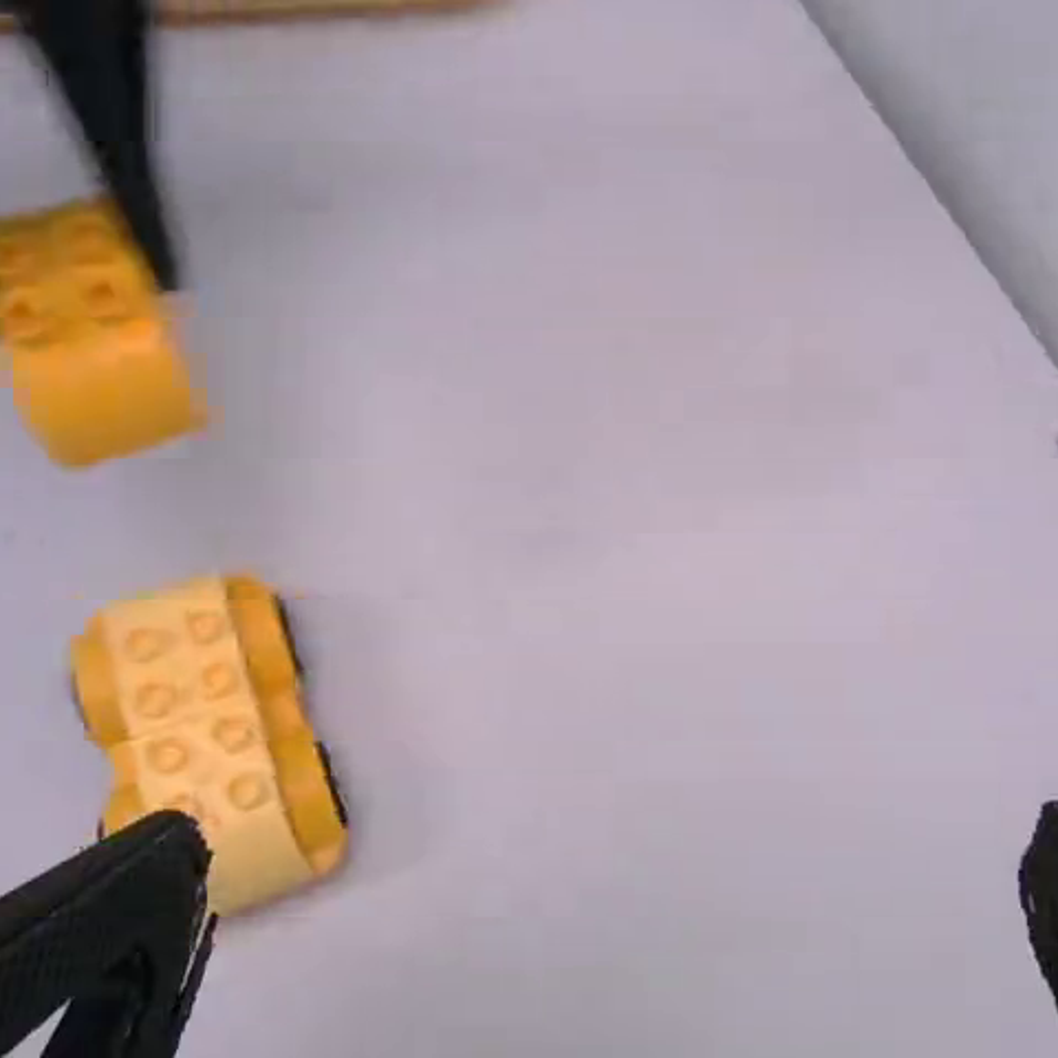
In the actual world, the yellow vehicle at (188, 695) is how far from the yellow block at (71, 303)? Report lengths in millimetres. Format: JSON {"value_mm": 104}
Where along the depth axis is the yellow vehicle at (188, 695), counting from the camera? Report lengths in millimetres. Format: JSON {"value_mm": 229}
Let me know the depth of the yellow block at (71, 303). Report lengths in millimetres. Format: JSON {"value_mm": 179}
